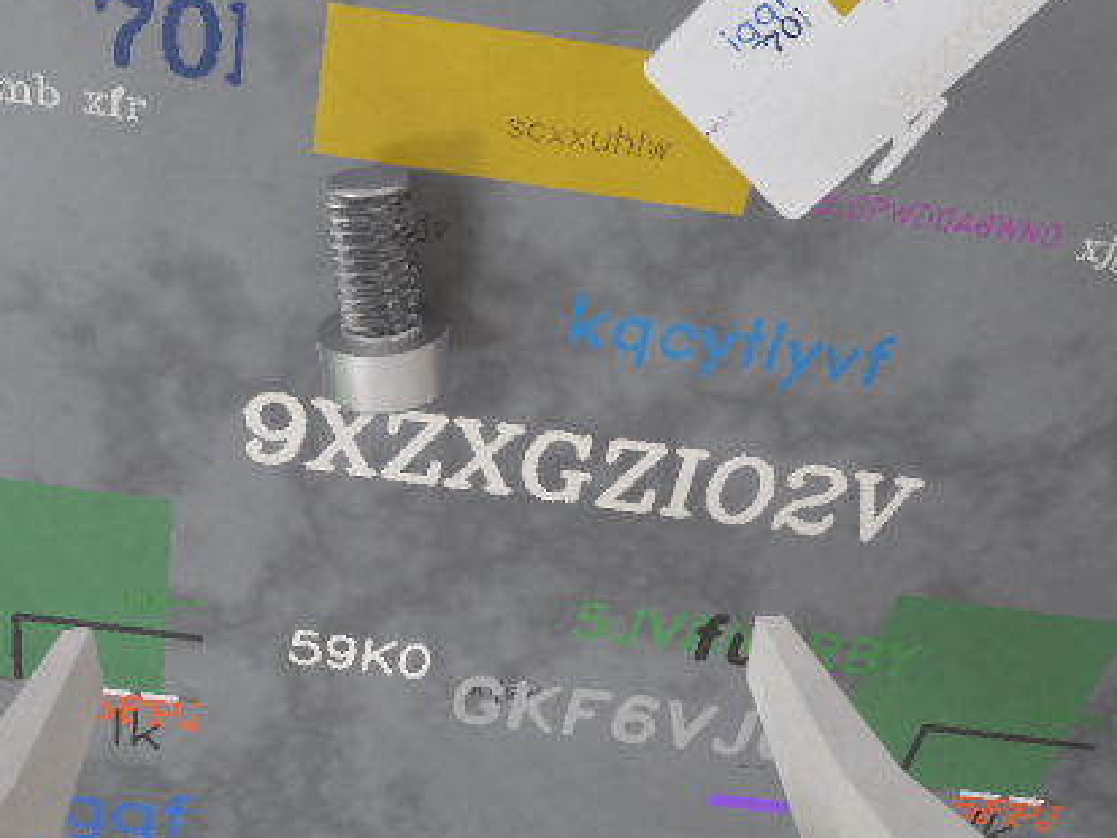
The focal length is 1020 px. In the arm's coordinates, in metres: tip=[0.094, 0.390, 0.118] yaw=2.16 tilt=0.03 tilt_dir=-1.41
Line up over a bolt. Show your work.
Bolt: at (379, 301)
Where the gripper would land: (433, 274)
Error right in the picture ≈ -0.012 m
Error up in the picture ≈ 0.003 m
Picture right, in the arm's axes = (cos(yaw), sin(yaw)) = (cos(2.16), sin(2.16)) = (-0.556, 0.831)
Picture up, in the arm's axes = (-sin(yaw), cos(yaw)) = (-0.831, -0.556)
Move = error right · picture right + error up · picture up = -0.012 · (-0.556, 0.831) + 0.003 · (-0.831, -0.556) = (0.004, -0.012) m
Goal = tip + move = (0.094, 0.390) + (0.004, -0.012) = (0.098, 0.378) m
Length of the move = √(0.004² + (-0.012)²) = 0.013 m
Lined up before the move (within 0.02 m)? 0.013 < 0.02, so yes
